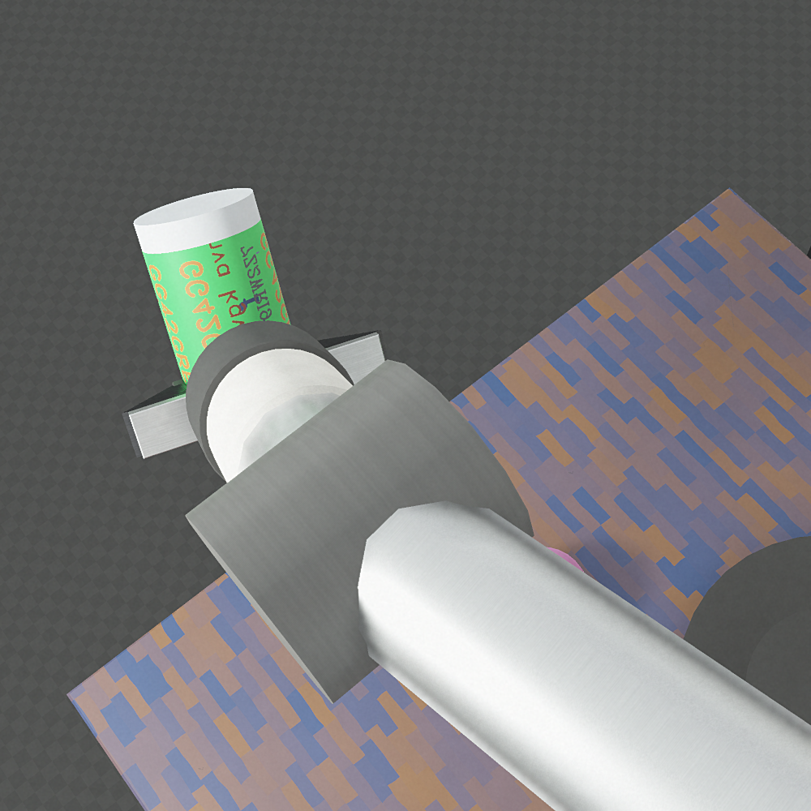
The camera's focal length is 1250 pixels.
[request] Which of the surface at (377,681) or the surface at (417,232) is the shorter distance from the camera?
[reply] It's the surface at (377,681).
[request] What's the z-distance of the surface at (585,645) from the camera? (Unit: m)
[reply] Roughly 0.37 m.
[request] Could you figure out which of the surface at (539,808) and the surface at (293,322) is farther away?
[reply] the surface at (293,322)
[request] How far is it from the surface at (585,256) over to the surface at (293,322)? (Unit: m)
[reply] That's roughly 0.42 m.
